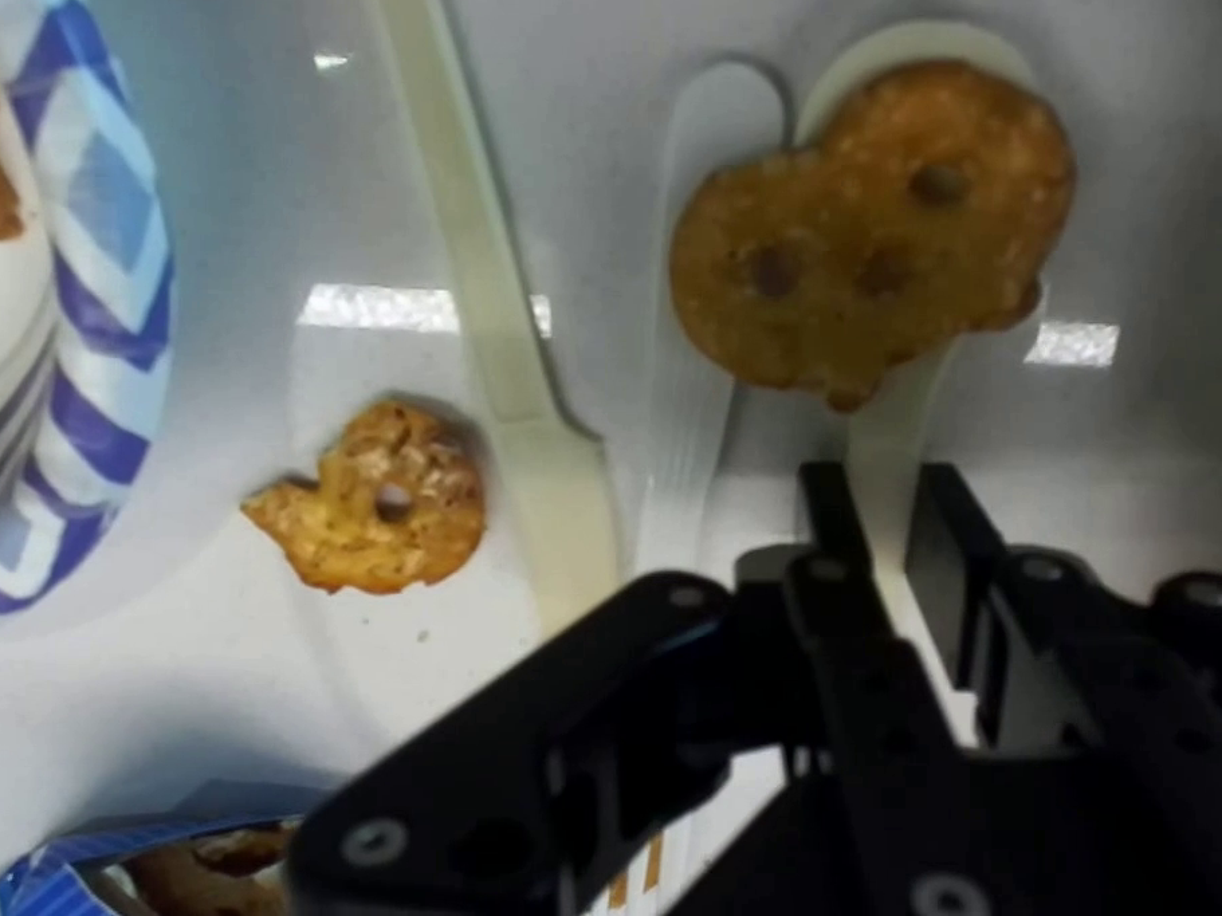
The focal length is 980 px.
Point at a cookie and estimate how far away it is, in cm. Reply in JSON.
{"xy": [377, 531], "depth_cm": 17.1}
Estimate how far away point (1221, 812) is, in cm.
7.7
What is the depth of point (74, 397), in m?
0.124
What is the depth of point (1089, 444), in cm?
17.2
